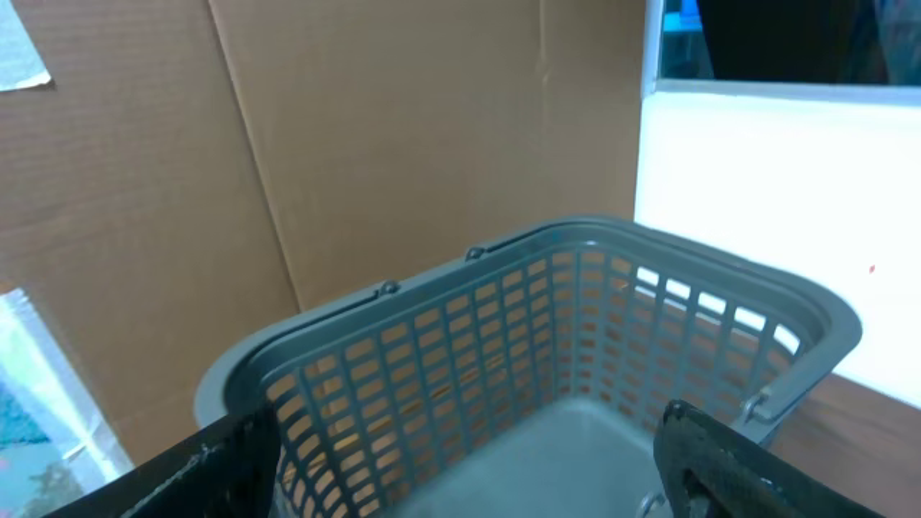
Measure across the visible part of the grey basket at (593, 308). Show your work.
Actual size ≈ 45.7 cm
Opposite edges: (198, 417), (837, 299)
Apparent size = sqrt((837 - 198)^2 + (417 - 299)^2) = 650 px
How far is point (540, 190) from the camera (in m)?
0.67
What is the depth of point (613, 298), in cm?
51.9
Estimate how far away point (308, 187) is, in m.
0.47
